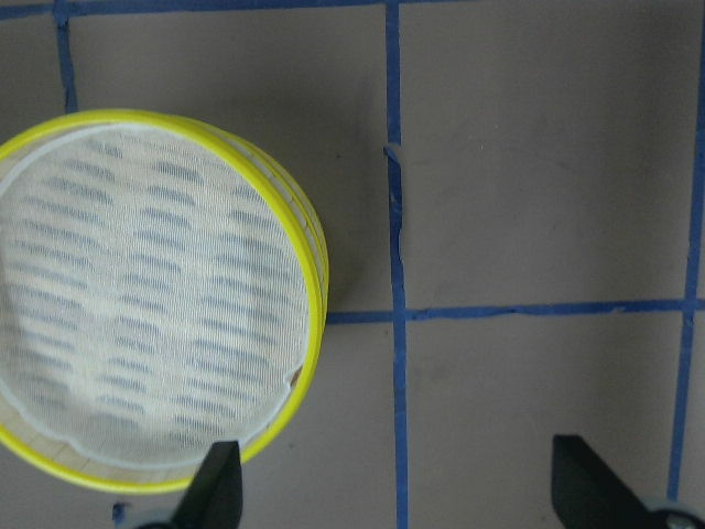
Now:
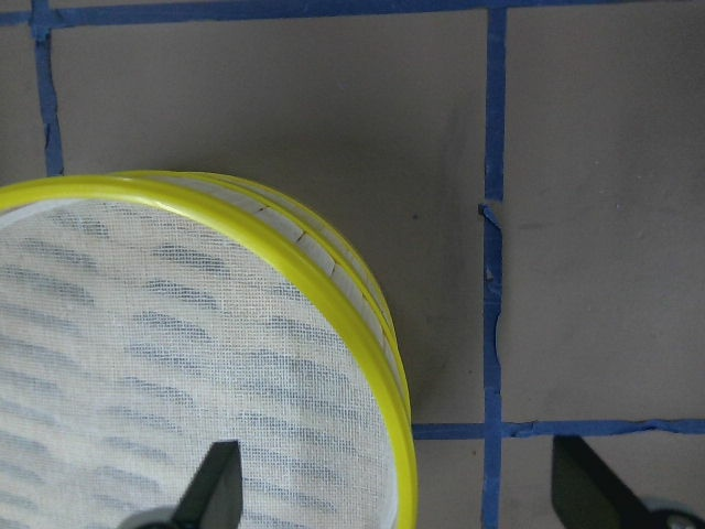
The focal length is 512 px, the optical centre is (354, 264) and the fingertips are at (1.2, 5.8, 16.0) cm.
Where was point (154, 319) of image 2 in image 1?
[153, 212]
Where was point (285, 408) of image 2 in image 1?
[241, 272]
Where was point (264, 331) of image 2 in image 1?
[227, 220]
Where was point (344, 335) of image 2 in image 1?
[278, 219]
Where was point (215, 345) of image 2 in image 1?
[194, 230]
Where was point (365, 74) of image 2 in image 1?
[299, 51]
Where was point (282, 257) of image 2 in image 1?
[238, 162]
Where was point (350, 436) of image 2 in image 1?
[284, 290]
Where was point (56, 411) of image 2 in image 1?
[88, 278]
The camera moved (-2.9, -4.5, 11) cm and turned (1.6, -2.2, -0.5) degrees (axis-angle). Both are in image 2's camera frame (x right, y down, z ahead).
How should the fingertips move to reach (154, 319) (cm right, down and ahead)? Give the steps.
In image 1: (153, 212)
Lens distortion: small
Corrected for the turn = (153, 212) rotated by (-1.6, 2.2, 0.5) degrees = (176, 225)
Parallax in y = 225 − 319 = -94 px
Pixels from centre = 225 − 264 = -39 px
Depth = (focal length × move down − pixels from centre × move ahead) ÷ parallax = (512 × (-4.5) − (-39) × 11) ÷ (-94) = (-2304 − (-429)) ÷ (-94) = -1875 ÷ (-94) = 19.9 cm
Right of the camera = (x − centre x) × depth ÷ focal length = (154 − 354) × 19.9 ÷ 512 = -7.8 cm
Down from the camera = (y − centre y) × depth ÷ focal length = (319 − 264) × 19.9 ÷ 512 = 2.1 cm
From the fingertips = (right, down, depth) − fingertips = (-7.8, 2.1, 19.9) − (1.2, 5.8, 16.0) = (-9.0, -3.7, 3.9) cm
Would closing now pinch that exact spot? no
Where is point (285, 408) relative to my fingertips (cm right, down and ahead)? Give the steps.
In image 1: (241, 272)
Lens distortion: small
Corrected for the turn = (241, 272) rotated by (-1.6, 2.2, 0.5) degrees = (261, 285)
Parallax in y = 285 − 408 = -123 px
Pixels from centre = 285 − 264 = 21 px
Depth = (focal length × move down − pixels from centre × move ahead) ÷ parallax = (512 × (-4.5) − 21 × 11) ÷ (-123) = (-2304 − 231) ÷ (-123) = -2535 ÷ (-123) = 20.6 cm
Right of the camera = (x − centre x) × depth ÷ focal length = (285 − 354) × 20.6 ÷ 512 = -2.8 cm
Down from the camera = (y − centre y) × depth ÷ focal length = (408 − 264) × 20.6 ÷ 512 = 5.8 cm
From the fingertips = (right, down, depth) − fingertips = (-2.8, 5.8, 20.6) − (1.2, 5.8, 16.0) = (-4.0, 0.0, 4.6) cm
Would closing now pinch that exact spot? no
